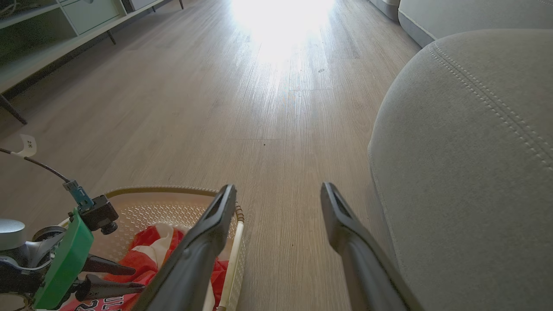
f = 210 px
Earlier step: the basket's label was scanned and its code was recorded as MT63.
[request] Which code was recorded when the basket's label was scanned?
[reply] It was MT63.
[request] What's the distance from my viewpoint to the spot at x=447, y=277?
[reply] ~20.2 cm
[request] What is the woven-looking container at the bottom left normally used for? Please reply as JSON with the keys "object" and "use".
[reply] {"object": "basket", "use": "holding and carrying household items such as laundry"}
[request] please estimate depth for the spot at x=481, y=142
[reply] ~18.6 cm
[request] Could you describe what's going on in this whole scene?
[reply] The view looks along a wood-look floor in what seems to be a living room, with upholstered furniture on the right and a low cabinet on thin legs on the left. Dark gripper fingers reach in from the bottom, and another gripper is over a basket holding red and white fabric. Bright light reflects off the floor at the far end.
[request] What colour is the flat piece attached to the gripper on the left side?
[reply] It is bright green.
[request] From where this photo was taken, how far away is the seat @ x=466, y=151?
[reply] ~19.8 cm
